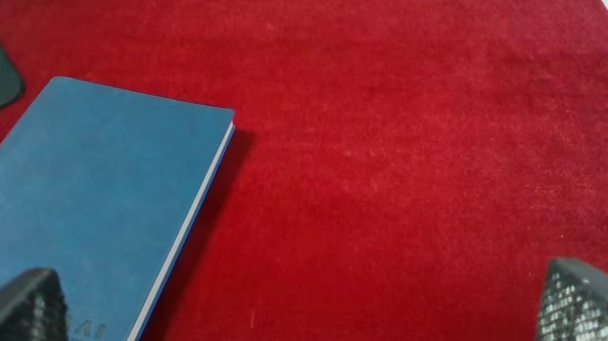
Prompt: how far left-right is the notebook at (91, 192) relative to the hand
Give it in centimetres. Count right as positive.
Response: -12.4

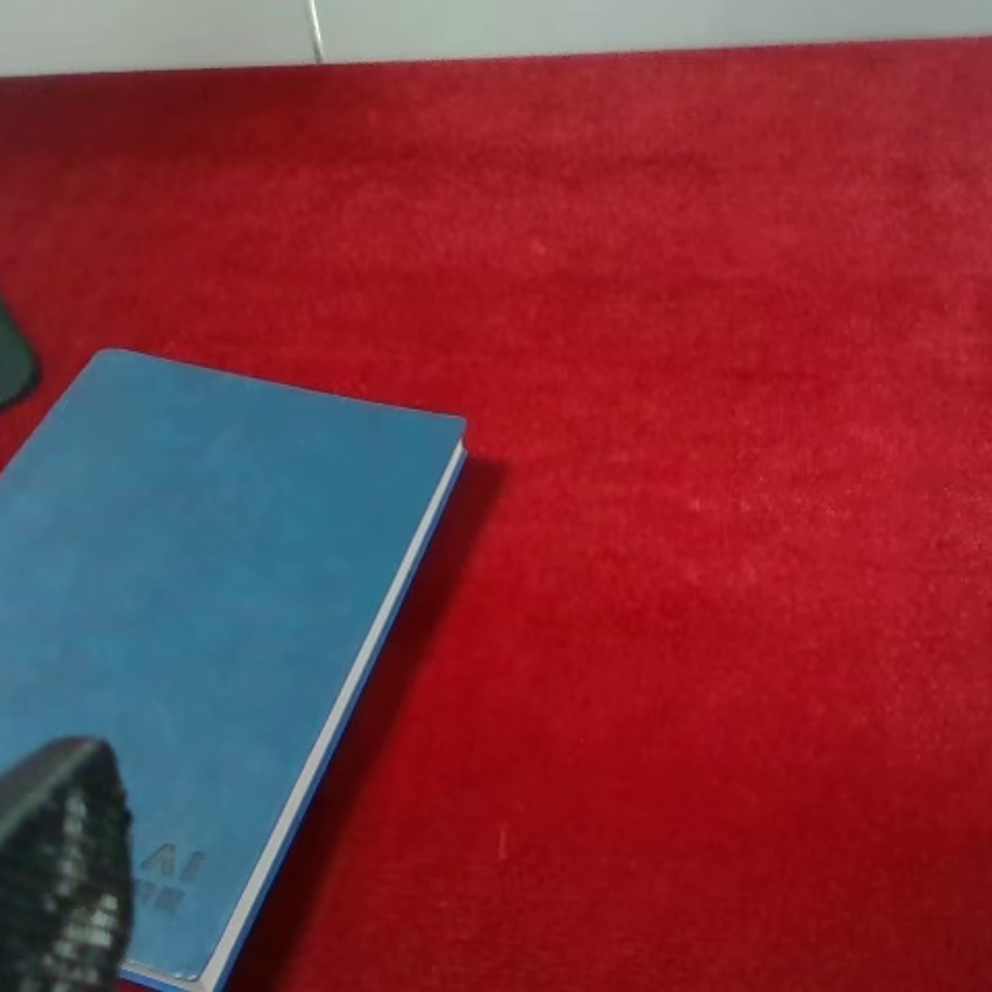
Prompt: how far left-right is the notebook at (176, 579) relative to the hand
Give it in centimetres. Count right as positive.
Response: -12.5

